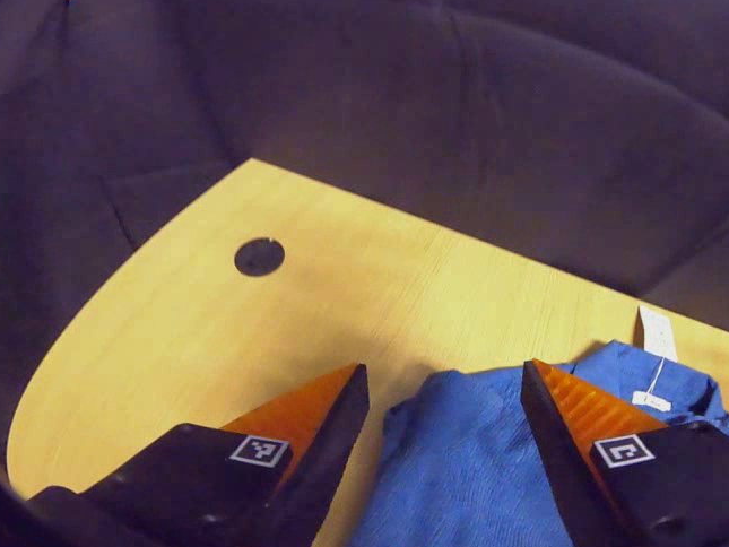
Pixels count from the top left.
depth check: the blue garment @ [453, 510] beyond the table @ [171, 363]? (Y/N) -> N
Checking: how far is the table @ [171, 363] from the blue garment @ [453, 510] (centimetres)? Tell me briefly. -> The distance of the table @ [171, 363] from the blue garment @ [453, 510] is about 28.7 centimetres.
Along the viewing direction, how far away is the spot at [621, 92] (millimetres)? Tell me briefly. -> The camera sees the spot at [621, 92] at a depth of 203 millimetres.
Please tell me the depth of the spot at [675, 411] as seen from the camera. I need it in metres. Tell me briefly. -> The distance between the lens and the spot at [675, 411] is 0.240 metres.
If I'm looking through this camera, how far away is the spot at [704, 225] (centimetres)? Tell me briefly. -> Seen from the camera, the spot at [704, 225] lies at a depth of 24.4 centimetres.
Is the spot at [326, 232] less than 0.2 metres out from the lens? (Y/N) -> N
